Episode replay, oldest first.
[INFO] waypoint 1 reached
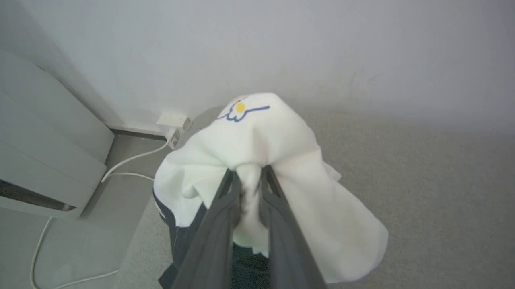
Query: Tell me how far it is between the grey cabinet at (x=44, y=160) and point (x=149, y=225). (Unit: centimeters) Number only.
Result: 53.5
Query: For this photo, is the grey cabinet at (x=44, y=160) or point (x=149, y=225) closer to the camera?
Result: point (x=149, y=225)
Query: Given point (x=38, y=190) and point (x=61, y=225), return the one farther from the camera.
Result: point (x=61, y=225)
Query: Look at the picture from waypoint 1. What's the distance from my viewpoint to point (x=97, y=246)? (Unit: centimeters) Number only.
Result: 62.7
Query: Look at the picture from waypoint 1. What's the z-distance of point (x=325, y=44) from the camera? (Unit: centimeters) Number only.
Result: 35.2
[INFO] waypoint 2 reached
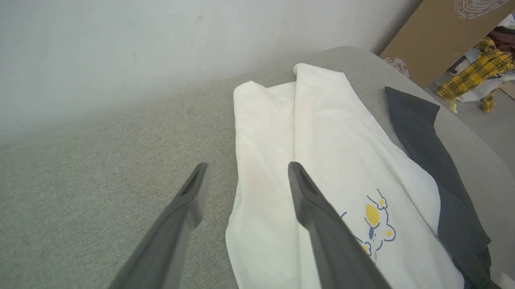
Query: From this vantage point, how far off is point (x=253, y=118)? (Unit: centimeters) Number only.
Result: 27.2
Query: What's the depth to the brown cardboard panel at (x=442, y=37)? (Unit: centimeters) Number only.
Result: 69.9
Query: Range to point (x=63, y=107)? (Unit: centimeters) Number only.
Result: 32.6
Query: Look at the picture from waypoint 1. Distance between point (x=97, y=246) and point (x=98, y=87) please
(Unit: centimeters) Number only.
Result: 51.3
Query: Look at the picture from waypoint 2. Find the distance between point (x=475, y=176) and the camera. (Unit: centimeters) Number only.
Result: 31.5
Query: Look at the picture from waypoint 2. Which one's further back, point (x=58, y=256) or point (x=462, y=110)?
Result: point (x=462, y=110)
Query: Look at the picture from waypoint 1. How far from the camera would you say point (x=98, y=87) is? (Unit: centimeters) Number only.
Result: 57.3
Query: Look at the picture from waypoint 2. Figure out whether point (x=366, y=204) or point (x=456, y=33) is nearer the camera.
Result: point (x=366, y=204)
